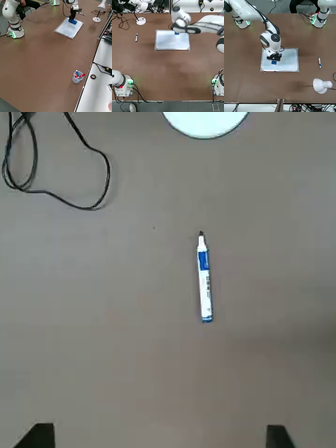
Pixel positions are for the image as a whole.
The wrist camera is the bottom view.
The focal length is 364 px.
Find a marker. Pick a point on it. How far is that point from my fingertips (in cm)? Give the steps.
Where the fingertips would meet: at (162, 430), depth ≈ 15.6 cm
Marker: at (205, 280), depth ≈ 54.4 cm
Forward = object depth - fingertip depth = 54.4 - 15.6 = 38.8 cm
Right of the fingertips ≈ 4.4 cm
Down from the fingertips ≈ -10.0 cm
Straight-line distance = sqrt(forward^2 + right^2 + down^2) = sqrt(38.8^2 + 4.4^2 + (-10.0)^2) = 40.3 cm
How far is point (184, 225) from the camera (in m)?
0.544
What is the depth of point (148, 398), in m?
0.588
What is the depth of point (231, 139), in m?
0.522
